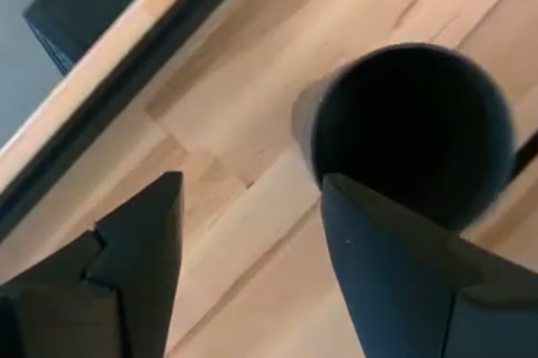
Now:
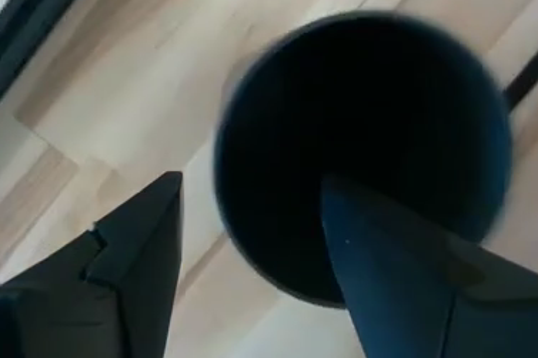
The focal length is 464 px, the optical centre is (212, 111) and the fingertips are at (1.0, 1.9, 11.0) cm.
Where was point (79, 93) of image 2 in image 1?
[197, 95]
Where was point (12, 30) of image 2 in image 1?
[155, 45]
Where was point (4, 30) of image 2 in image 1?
[149, 44]
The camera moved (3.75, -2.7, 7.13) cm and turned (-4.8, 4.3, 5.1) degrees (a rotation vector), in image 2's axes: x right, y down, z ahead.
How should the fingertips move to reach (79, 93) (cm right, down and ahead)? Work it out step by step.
Same point in image 1: (197, 95)
Lens distortion: small
Without the rotation = (197, 95) rotated by (4.8, -4.3, -5.1) degrees = (159, 59)
Parallax in x = 159 - 79 = 80 px
Pixels from centre = 159 - 212 = -53 px
Depth = (focal length * move right - pixels from centre * move ahead) / parallax = (464 * 3.75 - (-53) * 7.13) / 80 = (1740 - (-377.89)) / 80 = 2117.89 / 80 = 26.5 cm
Right of the camera = (x - centre x) * depth / focal length = (79 - 212) * 26.5 / 464 = -7.6 cm
Down from the camera = (y - centre y) * depth / focal length = (93 - 111) * 26.5 / 464 = -1.0 cm
From the fingertips = (right, down, depth) - fingertips = (-7.6, -1.0, 26.5) - (1.0, 1.9, 11.0) = (-8.6, -2.9, 15.5) cm
Between the fingers? no
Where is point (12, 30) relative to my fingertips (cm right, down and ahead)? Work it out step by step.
Same point in image 1: (155, 45)
Lens distortion: small
Without the rotation = (155, 45) rotated by (4.8, -4.3, -5.1) degrees = (111, 11)
Parallax in x = 111 - 12 = 99 px
Pixels from centre = 111 - 212 = -101 px
Depth = (focal length * move right - pixels from centre * move ahead) / parallax = (464 * 3.75 - (-101) * 7.13) / 99 = (1740 - (-720.13)) / 99 = 2460.13 / 99 = 24.8 cm
Right of the camera = (x - centre x) * depth / focal length = (12 - 212) * 24.8 / 464 = -10.7 cm
Down from the camera = (y - centre y) * depth / focal length = (30 - 111) * 24.8 / 464 = -4.3 cm
From the fingertips = (right, down, depth) - fingertips = (-10.7, -4.3, 24.8) - (1.0, 1.9, 11.0) = (-11.7, -6.2, 13.8) cm
Between the fingers? no
